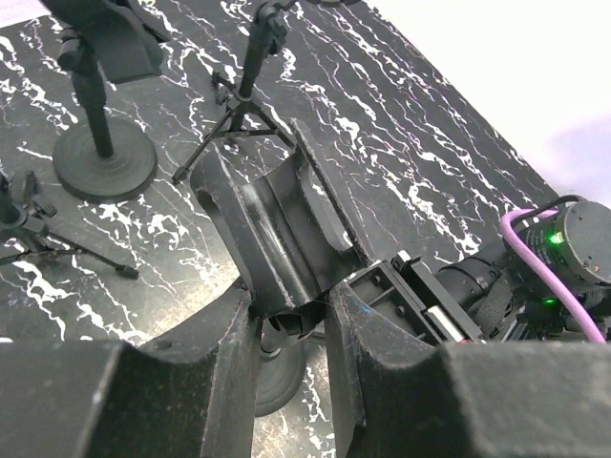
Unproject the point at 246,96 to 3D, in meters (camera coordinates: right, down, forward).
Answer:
(-0.058, -0.153, 0.422)

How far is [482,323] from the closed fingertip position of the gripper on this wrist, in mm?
188

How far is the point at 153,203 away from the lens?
0.44m

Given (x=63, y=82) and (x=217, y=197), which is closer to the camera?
(x=217, y=197)

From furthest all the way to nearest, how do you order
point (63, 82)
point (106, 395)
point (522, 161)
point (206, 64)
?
point (522, 161) > point (206, 64) > point (63, 82) > point (106, 395)

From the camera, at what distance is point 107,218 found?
0.41 meters

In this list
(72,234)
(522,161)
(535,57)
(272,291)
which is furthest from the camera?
(522,161)

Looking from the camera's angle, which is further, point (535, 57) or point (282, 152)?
point (535, 57)

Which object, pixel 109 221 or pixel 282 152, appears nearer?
pixel 109 221

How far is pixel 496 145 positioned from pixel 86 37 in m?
0.65

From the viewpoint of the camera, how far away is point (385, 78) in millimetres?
640

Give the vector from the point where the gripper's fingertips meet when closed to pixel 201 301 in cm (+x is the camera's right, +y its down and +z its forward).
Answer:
(-10.5, 5.8, 26.3)

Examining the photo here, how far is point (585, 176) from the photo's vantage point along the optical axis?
0.65m

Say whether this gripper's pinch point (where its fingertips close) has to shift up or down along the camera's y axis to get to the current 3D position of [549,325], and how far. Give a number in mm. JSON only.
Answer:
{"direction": "down", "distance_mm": 57}

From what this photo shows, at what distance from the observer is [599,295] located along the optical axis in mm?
281

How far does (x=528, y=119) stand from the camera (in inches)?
25.85

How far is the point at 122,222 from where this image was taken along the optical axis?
0.42 meters

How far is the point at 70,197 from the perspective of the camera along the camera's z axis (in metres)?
0.41

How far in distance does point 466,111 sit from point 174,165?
52.5 cm

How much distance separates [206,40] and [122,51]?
12.66 inches

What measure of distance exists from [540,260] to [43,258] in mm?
443

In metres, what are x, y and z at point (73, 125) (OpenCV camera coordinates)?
(-0.257, -0.122, 0.424)

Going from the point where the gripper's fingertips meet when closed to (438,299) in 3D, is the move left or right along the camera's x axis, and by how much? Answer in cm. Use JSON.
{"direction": "right", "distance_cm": 9.9}

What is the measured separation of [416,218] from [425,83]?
0.28m

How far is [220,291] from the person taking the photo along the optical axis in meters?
0.42

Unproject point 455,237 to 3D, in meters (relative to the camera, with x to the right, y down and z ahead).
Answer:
(0.237, 0.008, 0.560)

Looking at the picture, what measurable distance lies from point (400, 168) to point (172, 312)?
0.39 metres
